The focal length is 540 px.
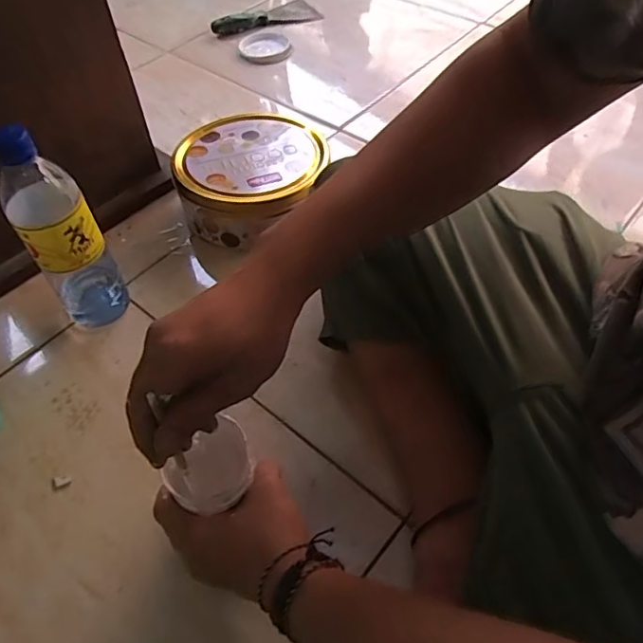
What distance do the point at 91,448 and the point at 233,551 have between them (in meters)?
0.209

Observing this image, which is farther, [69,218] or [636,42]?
[69,218]

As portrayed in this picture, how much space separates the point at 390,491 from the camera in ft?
1.514

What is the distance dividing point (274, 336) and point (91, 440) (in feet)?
0.945

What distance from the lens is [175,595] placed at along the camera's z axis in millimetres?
415

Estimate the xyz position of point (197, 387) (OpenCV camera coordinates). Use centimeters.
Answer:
(-7.0, 3.7, 29.8)

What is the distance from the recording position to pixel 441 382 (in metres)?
0.429

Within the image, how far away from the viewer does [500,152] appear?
0.328 meters

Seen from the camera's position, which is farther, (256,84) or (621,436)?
(256,84)

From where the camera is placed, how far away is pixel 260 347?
0.992 ft

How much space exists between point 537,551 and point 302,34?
922mm

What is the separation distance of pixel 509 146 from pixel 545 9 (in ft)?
0.236

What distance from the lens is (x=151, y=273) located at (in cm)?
62.5

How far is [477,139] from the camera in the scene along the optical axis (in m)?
0.316

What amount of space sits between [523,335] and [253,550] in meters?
0.235

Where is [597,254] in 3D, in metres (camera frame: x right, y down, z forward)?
(0.209, -0.051, 0.412)

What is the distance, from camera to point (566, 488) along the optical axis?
0.309 meters

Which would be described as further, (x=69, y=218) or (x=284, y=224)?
(x=69, y=218)

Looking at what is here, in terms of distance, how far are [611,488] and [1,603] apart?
0.442 m

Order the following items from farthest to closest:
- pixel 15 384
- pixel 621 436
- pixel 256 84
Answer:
pixel 256 84 > pixel 15 384 > pixel 621 436

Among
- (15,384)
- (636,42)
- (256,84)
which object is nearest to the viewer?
(636,42)

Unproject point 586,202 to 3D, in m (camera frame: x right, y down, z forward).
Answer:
(0.342, -0.154, 0.704)

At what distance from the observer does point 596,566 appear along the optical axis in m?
0.283
